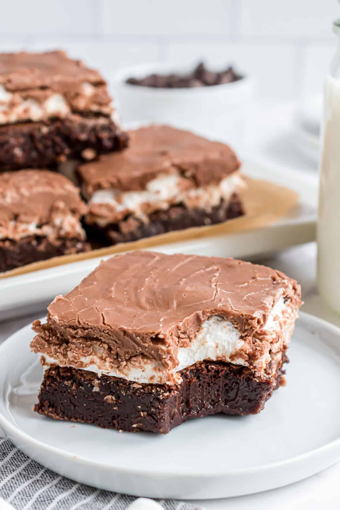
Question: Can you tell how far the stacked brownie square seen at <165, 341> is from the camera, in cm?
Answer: Around 30.0cm.

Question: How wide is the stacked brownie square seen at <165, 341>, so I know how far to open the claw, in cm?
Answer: Around 5.8cm.

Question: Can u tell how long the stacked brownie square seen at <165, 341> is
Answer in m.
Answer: Around 0.086m.

